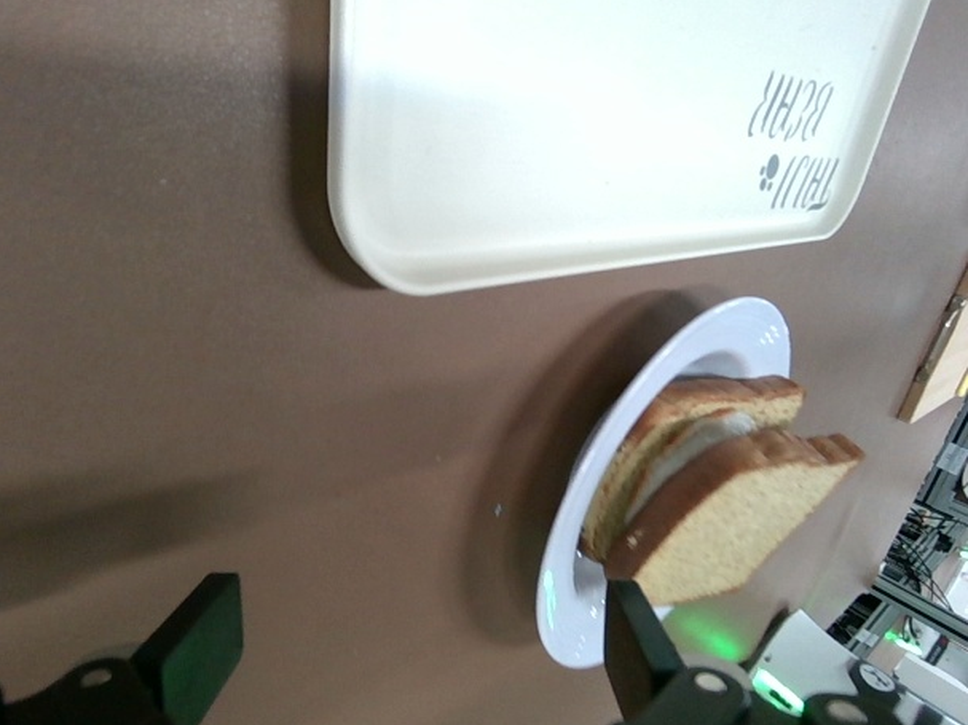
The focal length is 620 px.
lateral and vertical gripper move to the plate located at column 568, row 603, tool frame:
Right 6.2 cm, down 6.0 cm.
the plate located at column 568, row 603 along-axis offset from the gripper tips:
13.5 cm.
